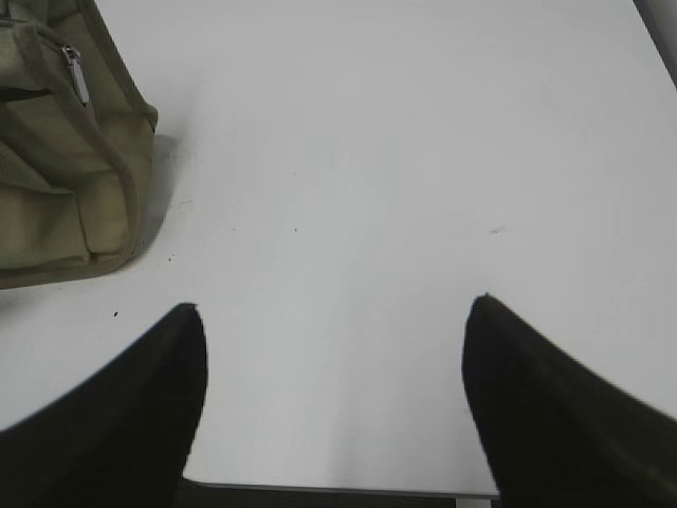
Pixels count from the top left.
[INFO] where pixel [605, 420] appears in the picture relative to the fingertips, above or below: Below
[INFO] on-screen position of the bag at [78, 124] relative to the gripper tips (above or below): Above
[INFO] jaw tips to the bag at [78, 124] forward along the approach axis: 23 cm
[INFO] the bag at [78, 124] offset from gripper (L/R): Left by 15 cm
